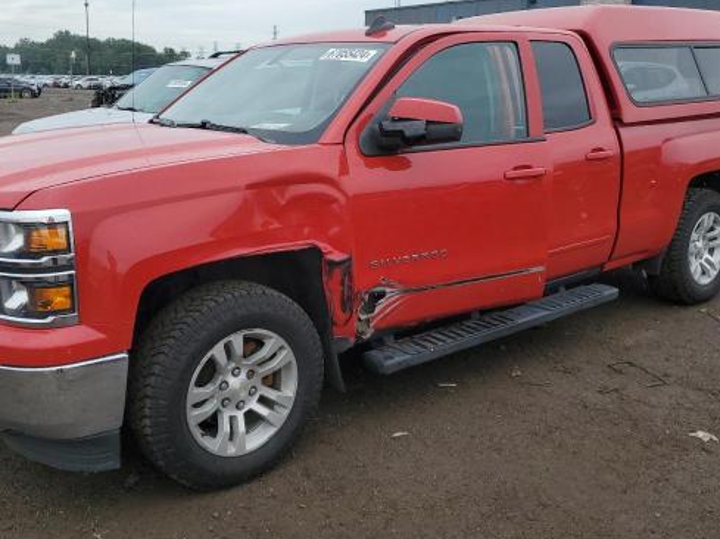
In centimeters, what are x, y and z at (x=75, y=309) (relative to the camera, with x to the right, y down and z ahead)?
(-102, 14, 274)

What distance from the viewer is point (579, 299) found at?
473 centimetres

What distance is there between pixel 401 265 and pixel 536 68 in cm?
152

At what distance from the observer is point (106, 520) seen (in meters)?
3.08

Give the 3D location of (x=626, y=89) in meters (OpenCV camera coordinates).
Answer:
(1.69, -1.15, 4.90)

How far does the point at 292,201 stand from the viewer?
3.24 metres

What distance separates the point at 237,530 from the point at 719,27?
205 inches

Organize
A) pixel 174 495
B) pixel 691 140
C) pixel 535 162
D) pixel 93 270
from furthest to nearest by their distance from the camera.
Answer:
pixel 691 140 → pixel 535 162 → pixel 174 495 → pixel 93 270

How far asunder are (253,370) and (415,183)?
116 centimetres

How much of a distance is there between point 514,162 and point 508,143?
11 centimetres

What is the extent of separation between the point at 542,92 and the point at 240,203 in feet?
6.93

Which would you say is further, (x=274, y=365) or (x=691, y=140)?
(x=691, y=140)

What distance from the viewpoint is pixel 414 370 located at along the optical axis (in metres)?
4.59

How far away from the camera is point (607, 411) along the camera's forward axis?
407 cm

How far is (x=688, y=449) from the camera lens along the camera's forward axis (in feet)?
12.1

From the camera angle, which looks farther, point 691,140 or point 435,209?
point 691,140

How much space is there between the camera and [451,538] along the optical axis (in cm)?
299

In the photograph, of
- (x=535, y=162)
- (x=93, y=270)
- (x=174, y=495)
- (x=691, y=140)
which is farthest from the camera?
(x=691, y=140)

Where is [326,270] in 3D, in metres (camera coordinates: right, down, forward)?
(-0.15, 0.00, 3.39)

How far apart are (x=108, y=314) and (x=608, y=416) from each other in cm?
259

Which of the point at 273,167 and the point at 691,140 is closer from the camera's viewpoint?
the point at 273,167

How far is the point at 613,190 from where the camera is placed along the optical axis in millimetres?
4711

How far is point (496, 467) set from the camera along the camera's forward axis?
3.49 meters
